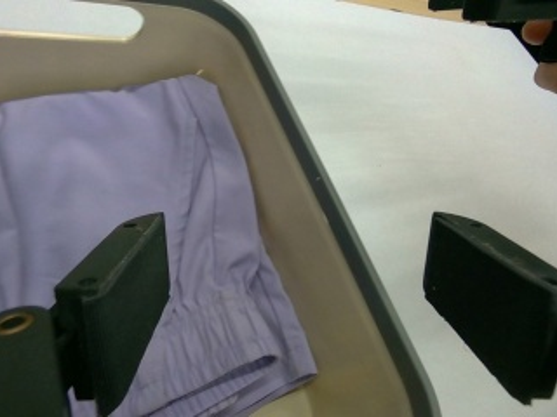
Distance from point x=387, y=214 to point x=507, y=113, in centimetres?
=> Roughly 32.0cm.
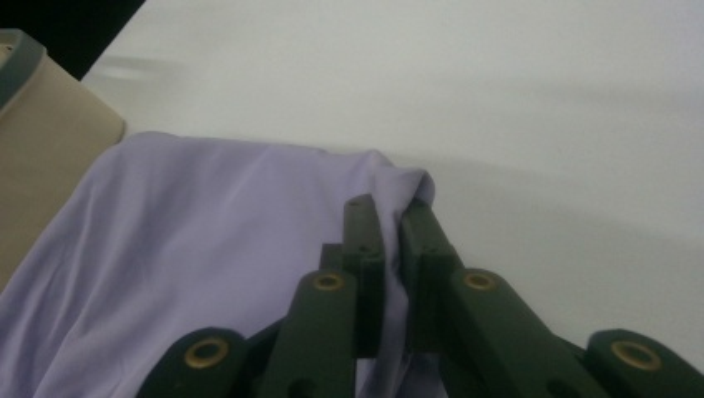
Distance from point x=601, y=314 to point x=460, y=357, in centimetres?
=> Roughly 9.5cm.
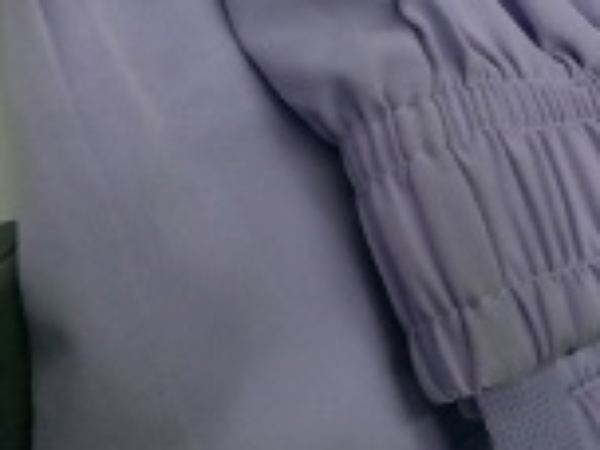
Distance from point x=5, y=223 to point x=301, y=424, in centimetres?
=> Roughly 4.4cm.
